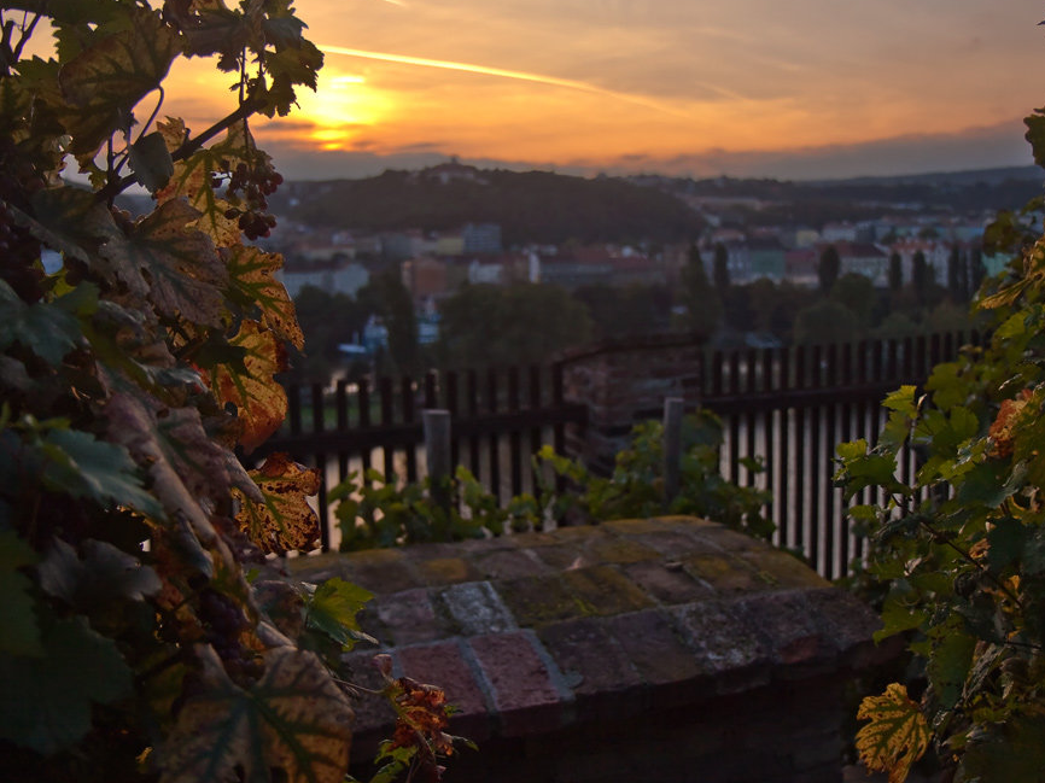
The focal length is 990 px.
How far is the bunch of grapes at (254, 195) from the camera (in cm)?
117.6
